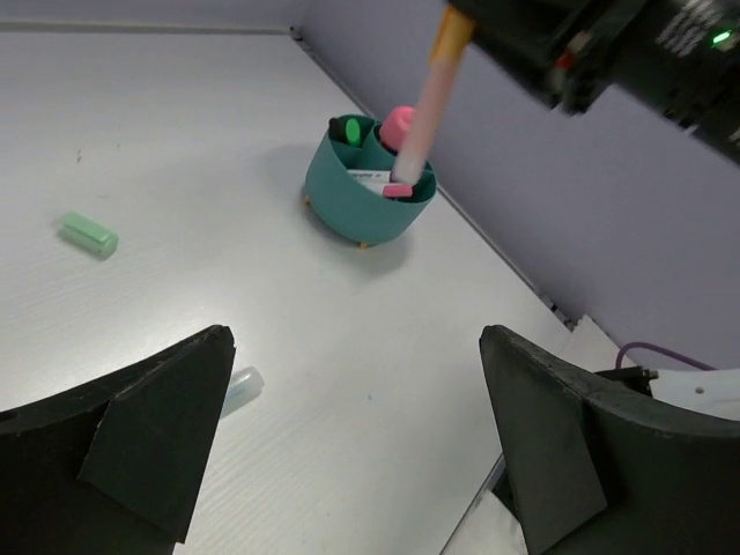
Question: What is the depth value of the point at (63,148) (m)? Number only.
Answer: 0.439

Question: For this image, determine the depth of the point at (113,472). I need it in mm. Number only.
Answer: 83

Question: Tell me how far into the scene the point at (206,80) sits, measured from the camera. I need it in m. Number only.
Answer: 0.612

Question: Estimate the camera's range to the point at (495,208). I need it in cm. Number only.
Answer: 76.4

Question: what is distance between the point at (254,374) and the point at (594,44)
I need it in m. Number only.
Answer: 0.335

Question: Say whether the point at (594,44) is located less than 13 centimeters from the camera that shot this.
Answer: no

